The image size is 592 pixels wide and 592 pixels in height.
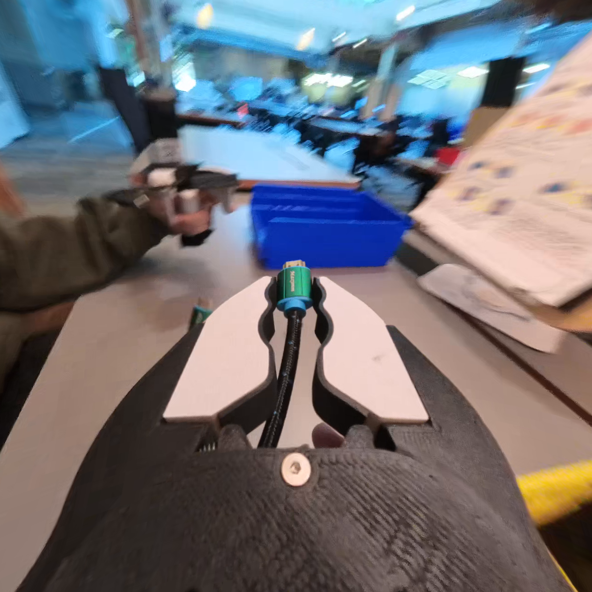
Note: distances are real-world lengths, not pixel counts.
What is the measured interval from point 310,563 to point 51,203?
3.27 metres

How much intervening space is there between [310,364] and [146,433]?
26.6 cm

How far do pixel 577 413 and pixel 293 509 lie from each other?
44.3 cm

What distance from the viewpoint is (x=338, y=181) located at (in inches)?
35.70

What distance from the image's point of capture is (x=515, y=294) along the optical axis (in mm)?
320

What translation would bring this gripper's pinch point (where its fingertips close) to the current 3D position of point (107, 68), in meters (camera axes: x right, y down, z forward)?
(-0.738, -0.884, 0.829)

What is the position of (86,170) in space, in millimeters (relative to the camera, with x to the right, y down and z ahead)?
(-2620, -1569, 3102)

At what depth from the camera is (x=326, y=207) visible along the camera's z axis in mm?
629

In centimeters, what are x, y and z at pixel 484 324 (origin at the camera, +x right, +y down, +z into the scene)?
(32.2, 4.8, 42.3)

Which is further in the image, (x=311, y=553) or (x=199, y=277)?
(x=199, y=277)

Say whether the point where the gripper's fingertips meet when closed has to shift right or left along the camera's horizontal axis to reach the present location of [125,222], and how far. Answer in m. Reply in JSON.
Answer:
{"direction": "left", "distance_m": 0.252}

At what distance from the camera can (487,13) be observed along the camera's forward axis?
15.109 ft

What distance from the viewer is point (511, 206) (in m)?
0.36

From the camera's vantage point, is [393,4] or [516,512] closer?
[516,512]

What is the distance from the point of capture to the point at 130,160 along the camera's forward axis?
144.97 inches

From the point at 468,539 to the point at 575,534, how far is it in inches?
11.90

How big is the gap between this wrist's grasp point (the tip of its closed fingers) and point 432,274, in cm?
48.6

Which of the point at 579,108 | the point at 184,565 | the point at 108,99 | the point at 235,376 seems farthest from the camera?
the point at 108,99

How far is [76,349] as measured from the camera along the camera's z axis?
0.29 metres

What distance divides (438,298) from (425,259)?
160mm

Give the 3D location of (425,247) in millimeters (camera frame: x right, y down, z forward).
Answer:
(339, -126, 647)

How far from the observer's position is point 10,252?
1.026ft

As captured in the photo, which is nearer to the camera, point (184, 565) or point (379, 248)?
point (184, 565)

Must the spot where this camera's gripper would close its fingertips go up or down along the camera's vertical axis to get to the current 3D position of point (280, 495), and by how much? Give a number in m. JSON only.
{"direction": "down", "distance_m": 0.045}

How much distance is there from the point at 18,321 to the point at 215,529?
0.46 meters

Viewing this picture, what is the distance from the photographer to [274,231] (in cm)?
41.5

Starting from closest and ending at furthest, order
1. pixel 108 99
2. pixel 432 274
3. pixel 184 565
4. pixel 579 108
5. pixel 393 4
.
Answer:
pixel 184 565 → pixel 579 108 → pixel 432 274 → pixel 108 99 → pixel 393 4
